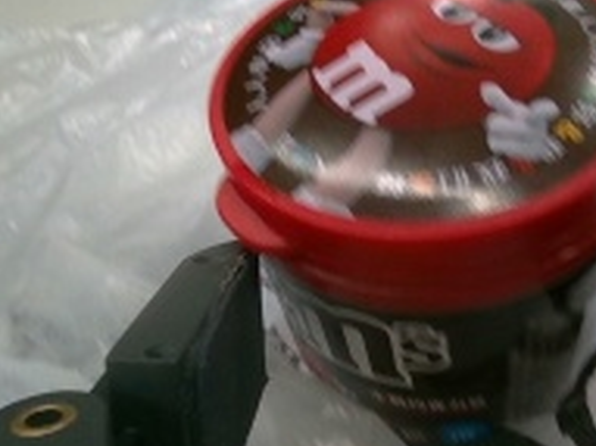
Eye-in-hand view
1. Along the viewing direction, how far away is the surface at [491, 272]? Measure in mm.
85
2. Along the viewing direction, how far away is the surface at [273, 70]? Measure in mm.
105
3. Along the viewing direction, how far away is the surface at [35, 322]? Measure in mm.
163
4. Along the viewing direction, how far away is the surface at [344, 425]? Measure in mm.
120
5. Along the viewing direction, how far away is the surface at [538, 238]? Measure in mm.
83
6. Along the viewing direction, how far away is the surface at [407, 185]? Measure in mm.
87
